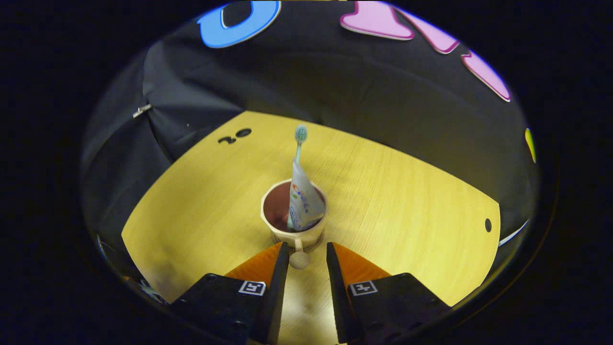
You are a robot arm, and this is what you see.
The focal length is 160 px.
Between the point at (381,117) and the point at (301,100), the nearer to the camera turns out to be the point at (381,117).
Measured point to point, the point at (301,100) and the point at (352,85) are 16 centimeters apart.
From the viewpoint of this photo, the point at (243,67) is 29 centimeters away.
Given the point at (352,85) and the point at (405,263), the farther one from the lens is the point at (352,85).
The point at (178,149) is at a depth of 60 centimeters.
